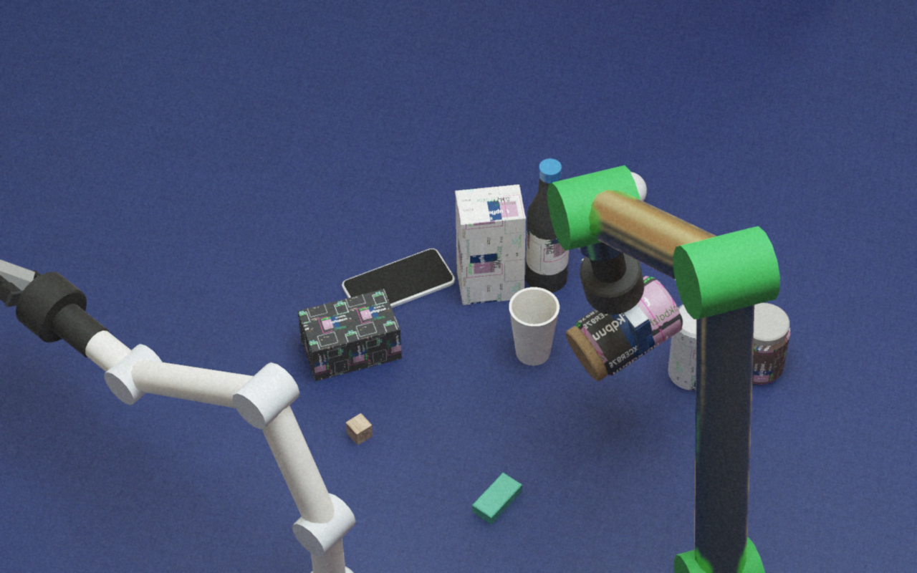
The block at (359,429) is how far from the camera?
1: 56cm 2: 122cm 3: 265cm 4: 26cm
Answer: 3
How far away from the viewer does the phone at (404,278) sit?
1: 667cm 2: 285cm 3: 186cm 4: 436cm
Answer: 2
Tell me the distance between the camera and the spot at pixel (517,338).
1: 543cm 2: 271cm 3: 2177cm 4: 1087cm
Answer: 2
